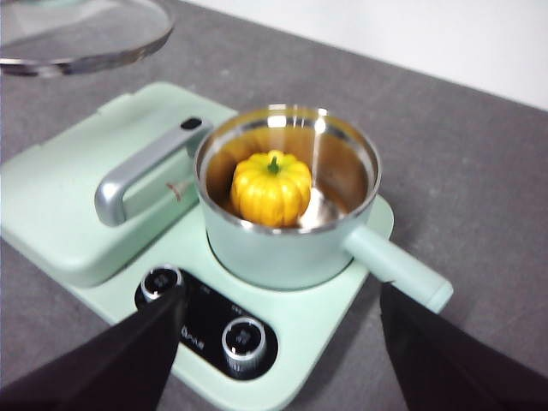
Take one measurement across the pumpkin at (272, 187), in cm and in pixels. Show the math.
Physical size ≈ 7.5 cm
Opposite edges: (233, 180), (310, 195)
Size in the image = √((310 − 233)² + (195 − 180)²) = 78 px
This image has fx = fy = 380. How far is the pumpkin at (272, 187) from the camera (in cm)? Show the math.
Distance from the camera = focal length × physical size ÷ size in the image = 380 × 7.5 ÷ 78 = 36.5 cm
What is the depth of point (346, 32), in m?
0.736
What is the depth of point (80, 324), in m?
0.370
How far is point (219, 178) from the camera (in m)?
0.364
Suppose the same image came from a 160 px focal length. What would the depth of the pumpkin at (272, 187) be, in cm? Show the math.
Distance from the camera = focal length × physical size ÷ size in the image = 160 × 7.5 ÷ 78 = 15.4 cm
